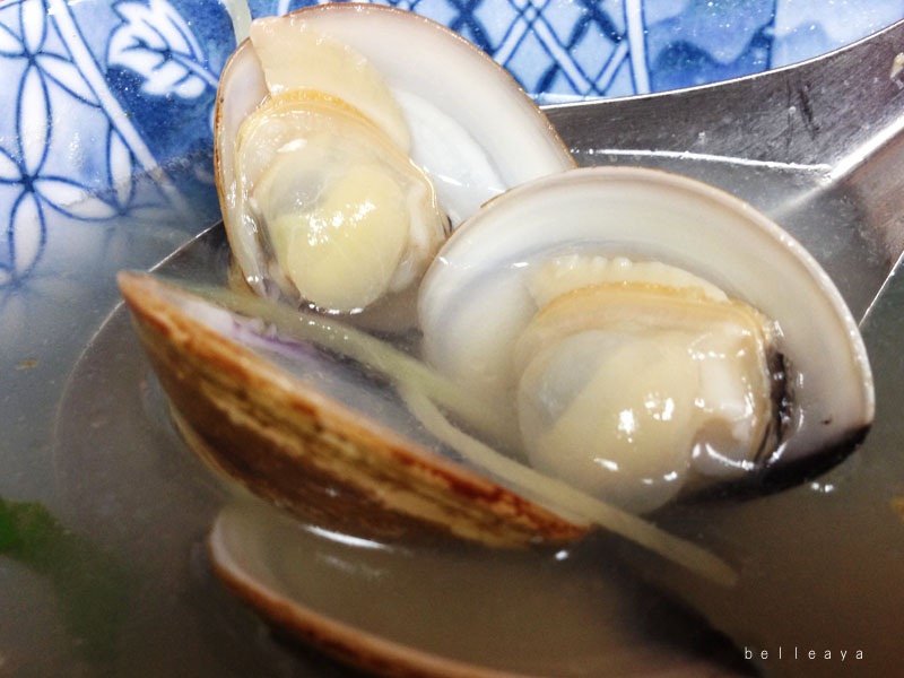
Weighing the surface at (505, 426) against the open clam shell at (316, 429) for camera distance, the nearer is the open clam shell at (316, 429).
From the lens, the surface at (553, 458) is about 115 mm away.
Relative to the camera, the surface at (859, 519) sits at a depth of 118 mm.
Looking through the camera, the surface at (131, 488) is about 124 mm away.
